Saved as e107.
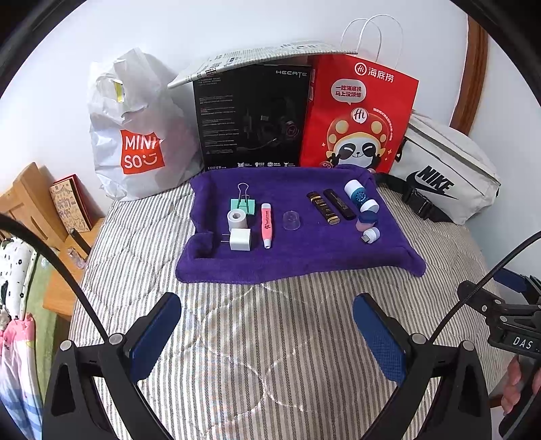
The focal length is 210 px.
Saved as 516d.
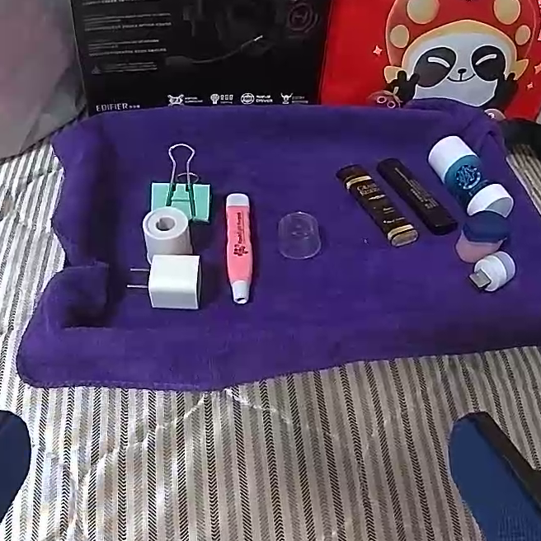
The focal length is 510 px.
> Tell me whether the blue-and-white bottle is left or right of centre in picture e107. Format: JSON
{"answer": "right"}
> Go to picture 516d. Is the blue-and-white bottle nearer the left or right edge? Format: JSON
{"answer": "right"}
